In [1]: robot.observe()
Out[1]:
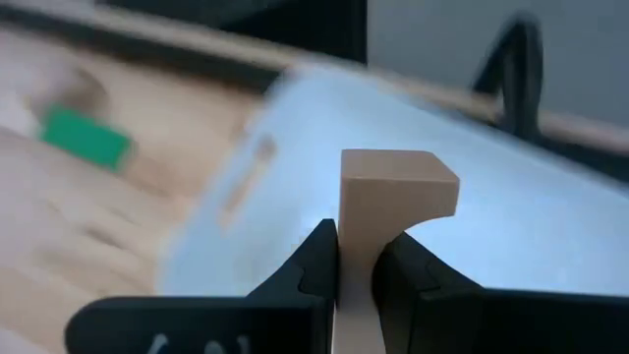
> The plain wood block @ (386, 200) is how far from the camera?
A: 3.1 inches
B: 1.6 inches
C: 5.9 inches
A: 3.1 inches
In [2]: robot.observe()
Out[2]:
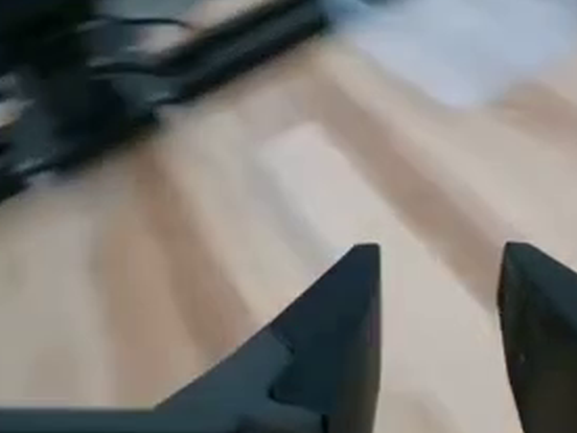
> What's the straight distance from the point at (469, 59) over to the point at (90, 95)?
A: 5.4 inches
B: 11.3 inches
B: 11.3 inches
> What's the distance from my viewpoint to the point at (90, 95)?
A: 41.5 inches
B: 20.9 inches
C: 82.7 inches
B: 20.9 inches
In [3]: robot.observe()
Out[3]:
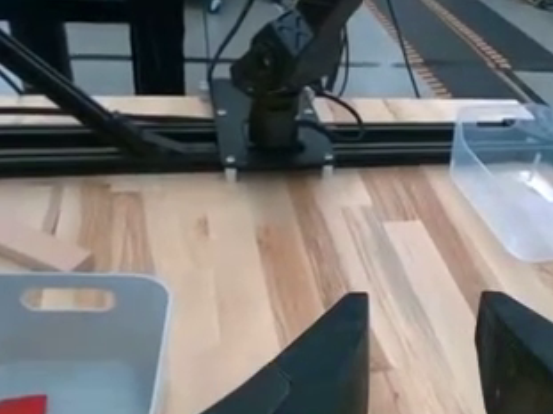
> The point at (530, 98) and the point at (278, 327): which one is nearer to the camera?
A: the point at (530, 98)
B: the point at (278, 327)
B: the point at (278, 327)
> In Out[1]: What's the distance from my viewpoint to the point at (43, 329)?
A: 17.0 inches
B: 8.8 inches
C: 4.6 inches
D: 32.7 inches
B: 8.8 inches
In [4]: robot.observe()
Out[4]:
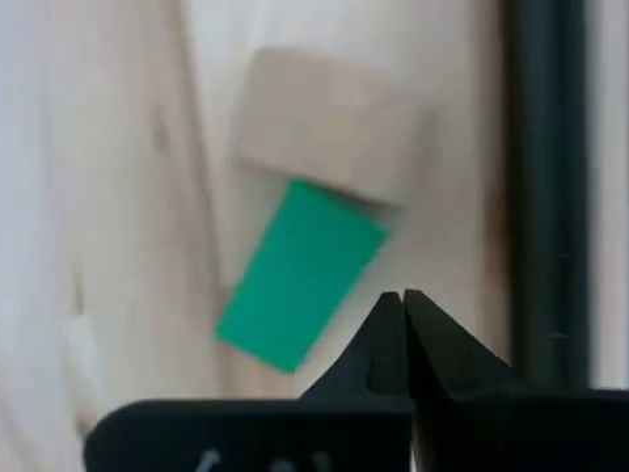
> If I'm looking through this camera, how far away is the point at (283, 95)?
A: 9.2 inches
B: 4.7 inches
B: 4.7 inches
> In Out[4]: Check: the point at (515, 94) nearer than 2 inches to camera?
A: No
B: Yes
A: No
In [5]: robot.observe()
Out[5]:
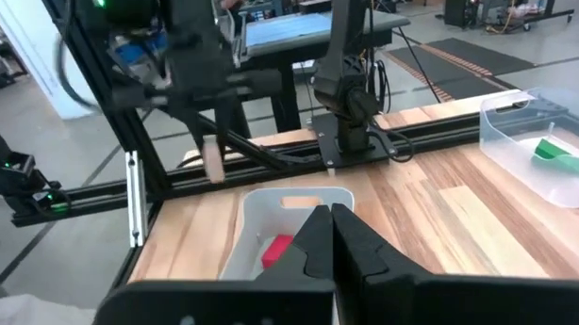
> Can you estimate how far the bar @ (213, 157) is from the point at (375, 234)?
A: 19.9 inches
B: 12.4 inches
B: 12.4 inches
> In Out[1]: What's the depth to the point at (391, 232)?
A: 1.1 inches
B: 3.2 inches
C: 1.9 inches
B: 3.2 inches
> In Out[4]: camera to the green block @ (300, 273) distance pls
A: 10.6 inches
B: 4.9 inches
B: 4.9 inches
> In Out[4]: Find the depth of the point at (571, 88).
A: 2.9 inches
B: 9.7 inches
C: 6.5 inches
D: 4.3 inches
D: 4.3 inches
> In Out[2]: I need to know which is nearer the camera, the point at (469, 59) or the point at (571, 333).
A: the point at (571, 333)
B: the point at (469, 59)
A: the point at (571, 333)
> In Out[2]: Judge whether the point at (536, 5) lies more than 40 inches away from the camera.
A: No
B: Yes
A: No
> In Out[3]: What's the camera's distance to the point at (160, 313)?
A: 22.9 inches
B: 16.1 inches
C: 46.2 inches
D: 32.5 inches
B: 16.1 inches
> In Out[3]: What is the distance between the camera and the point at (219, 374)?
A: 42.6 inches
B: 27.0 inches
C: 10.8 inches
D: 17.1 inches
D: 17.1 inches
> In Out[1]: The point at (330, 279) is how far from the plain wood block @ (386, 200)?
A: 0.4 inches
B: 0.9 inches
B: 0.9 inches
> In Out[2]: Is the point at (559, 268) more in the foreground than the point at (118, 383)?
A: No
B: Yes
B: Yes
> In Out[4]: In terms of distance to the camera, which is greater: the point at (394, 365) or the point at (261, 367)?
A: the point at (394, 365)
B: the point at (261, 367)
B: the point at (261, 367)
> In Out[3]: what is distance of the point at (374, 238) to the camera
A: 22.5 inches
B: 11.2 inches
A: 22.5 inches
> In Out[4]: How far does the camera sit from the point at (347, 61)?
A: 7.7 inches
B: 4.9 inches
B: 4.9 inches
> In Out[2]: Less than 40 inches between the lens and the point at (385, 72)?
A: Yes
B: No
A: Yes
